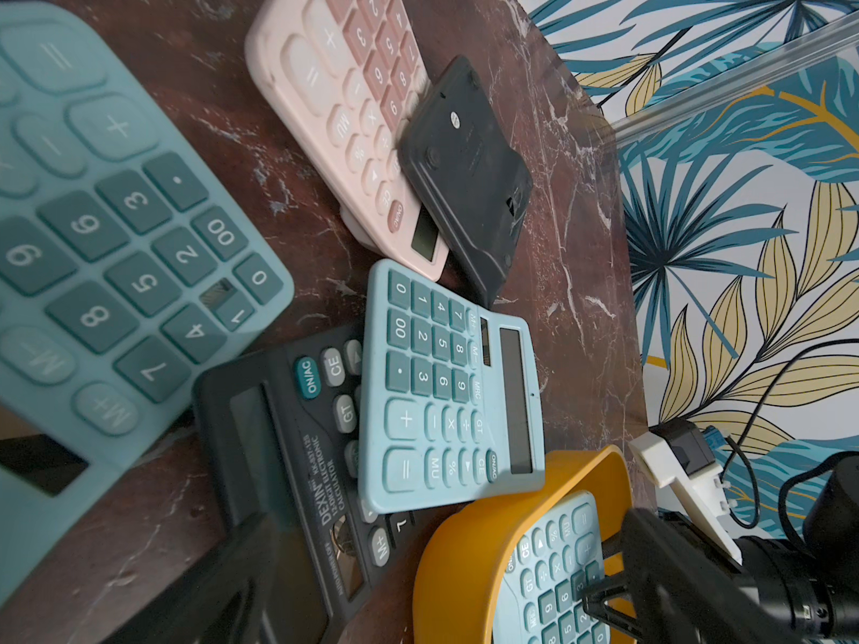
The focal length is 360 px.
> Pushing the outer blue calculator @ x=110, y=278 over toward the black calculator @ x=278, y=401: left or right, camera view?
right
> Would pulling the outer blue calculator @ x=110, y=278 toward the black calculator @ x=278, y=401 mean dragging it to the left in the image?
no
